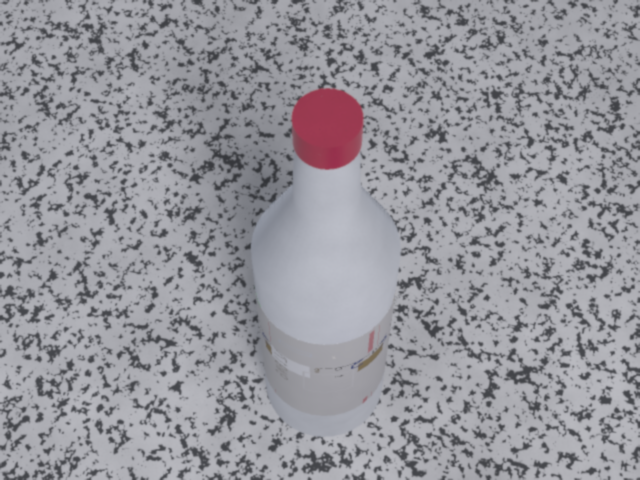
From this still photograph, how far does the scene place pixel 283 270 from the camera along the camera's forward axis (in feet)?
1.758

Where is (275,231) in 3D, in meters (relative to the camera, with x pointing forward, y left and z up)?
(0.533, 0.021, 0.004)

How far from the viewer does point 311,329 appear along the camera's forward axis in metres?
0.560

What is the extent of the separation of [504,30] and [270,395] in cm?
35.4

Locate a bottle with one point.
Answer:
[325, 276]

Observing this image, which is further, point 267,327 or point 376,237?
point 267,327

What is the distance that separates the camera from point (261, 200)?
2.594 feet

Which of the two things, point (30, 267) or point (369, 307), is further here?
point (30, 267)

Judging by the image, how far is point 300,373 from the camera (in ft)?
2.028

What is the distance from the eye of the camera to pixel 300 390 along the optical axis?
25.27 inches

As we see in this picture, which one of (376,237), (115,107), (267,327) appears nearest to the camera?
(376,237)

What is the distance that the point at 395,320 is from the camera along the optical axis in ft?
2.449

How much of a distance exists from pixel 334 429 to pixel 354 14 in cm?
34.4

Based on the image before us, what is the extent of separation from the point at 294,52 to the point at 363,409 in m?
0.303

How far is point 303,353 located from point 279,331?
0.064 feet

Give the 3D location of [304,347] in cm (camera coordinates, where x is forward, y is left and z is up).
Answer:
(58.3, 0.8, -5.7)

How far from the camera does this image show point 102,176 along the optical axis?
31.50 inches

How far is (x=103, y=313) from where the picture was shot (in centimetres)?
74.9
